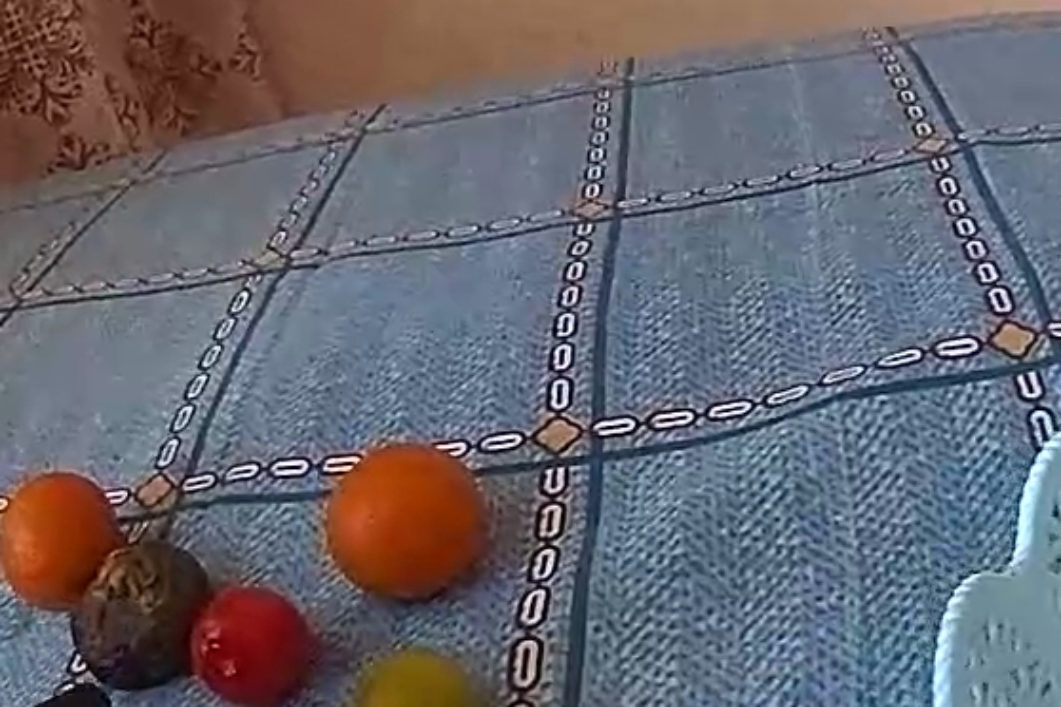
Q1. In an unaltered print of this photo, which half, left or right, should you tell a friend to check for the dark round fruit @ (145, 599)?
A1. left

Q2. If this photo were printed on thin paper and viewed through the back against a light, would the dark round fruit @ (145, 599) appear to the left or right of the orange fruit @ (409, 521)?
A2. right

